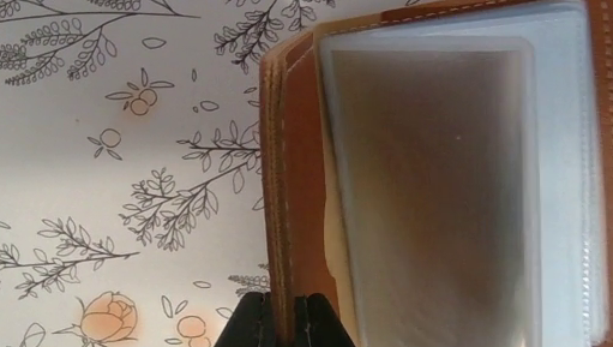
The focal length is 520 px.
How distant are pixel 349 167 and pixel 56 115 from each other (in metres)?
0.09

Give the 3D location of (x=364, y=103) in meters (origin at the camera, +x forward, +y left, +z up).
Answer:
(0.134, -0.015, 0.018)

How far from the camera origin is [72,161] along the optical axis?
5.90 inches

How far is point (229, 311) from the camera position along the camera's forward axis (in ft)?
0.54

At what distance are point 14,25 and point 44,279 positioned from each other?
0.252 ft

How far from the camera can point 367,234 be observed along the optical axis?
0.472ft

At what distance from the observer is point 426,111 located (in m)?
0.13

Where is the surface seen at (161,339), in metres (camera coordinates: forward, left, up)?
(0.166, 0.046, -0.052)

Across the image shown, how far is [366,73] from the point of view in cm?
13.3

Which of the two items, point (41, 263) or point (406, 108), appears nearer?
point (406, 108)

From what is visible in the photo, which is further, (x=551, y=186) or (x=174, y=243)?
(x=174, y=243)

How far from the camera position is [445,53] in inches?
5.03

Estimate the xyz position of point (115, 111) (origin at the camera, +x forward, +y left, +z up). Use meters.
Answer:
(0.147, 0.056, 0.018)

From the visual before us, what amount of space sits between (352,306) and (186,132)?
0.226 ft

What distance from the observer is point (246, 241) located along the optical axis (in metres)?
0.16

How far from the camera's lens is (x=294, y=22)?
145mm

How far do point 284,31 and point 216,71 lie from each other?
0.074ft

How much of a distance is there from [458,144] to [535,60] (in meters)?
0.03

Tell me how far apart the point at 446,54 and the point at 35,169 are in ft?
0.40

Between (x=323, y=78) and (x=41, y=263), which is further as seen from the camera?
(x=41, y=263)

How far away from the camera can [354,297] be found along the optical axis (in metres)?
0.15
